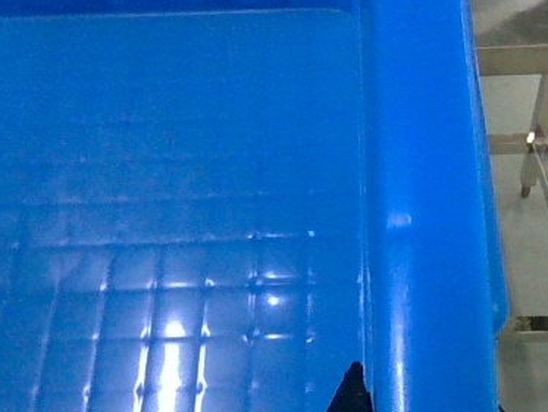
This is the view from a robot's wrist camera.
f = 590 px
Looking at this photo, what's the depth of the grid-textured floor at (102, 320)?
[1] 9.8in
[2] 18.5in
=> [1]
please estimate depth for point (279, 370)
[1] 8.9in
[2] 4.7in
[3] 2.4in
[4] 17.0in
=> [1]
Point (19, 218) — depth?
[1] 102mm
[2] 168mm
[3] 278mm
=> [3]
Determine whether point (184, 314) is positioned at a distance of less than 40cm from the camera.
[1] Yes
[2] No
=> [1]
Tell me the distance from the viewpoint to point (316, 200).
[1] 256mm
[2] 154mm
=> [1]
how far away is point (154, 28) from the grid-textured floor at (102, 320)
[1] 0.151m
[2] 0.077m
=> [1]
